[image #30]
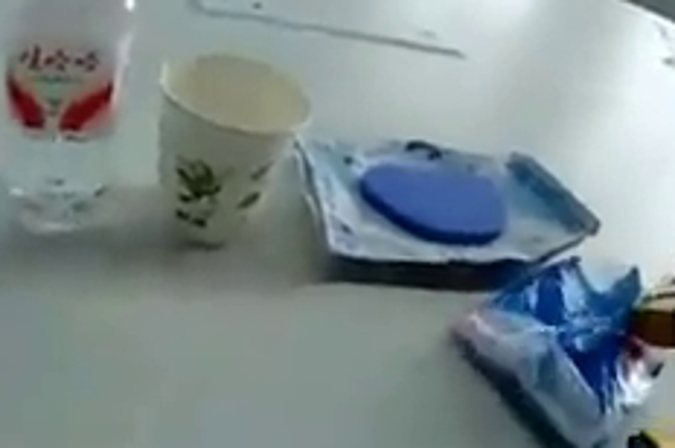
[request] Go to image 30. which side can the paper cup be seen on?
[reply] left
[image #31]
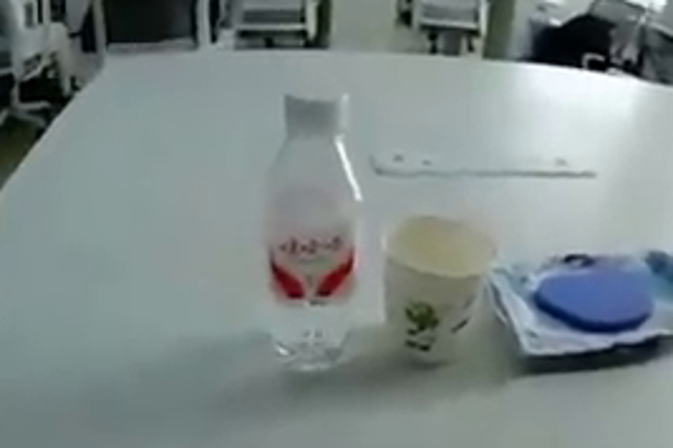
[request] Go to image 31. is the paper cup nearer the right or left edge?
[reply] right
